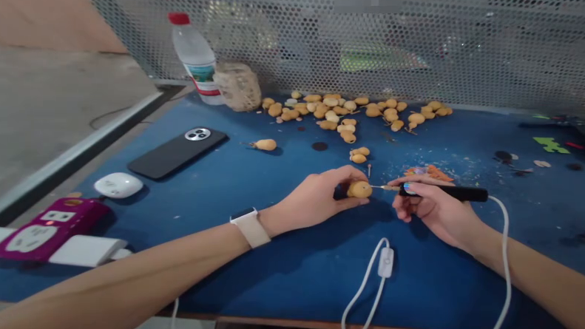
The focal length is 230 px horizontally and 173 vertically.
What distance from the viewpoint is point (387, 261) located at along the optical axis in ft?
0.892

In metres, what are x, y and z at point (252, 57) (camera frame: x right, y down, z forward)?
(-0.096, -0.354, 0.603)

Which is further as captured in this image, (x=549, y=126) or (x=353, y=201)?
(x=549, y=126)

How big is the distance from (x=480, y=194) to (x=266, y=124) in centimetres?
43.0

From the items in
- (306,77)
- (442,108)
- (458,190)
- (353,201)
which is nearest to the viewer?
(458,190)

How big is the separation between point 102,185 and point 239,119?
0.918ft

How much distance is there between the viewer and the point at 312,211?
11.66 inches

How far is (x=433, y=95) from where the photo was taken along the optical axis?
0.522 m

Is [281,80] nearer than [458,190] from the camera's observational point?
No

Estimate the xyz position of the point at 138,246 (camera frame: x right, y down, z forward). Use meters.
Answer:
(-0.195, 0.142, 0.342)

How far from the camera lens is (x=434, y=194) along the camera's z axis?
245 mm

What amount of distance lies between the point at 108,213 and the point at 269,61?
52.5 cm

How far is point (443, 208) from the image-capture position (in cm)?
24.5

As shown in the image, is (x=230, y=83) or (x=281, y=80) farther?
(x=281, y=80)

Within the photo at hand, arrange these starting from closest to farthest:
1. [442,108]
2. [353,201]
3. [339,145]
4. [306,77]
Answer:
[353,201] < [339,145] < [442,108] < [306,77]

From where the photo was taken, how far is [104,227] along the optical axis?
14.13 inches

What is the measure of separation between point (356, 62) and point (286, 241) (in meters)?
0.542

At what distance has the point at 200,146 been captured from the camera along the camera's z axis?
473 mm

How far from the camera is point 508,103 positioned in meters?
0.497

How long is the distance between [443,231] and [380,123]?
0.326m

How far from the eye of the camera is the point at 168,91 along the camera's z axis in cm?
71.7

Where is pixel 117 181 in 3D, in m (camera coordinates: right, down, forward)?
(-0.262, 0.035, 0.409)

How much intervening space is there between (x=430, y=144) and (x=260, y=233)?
1.308 ft
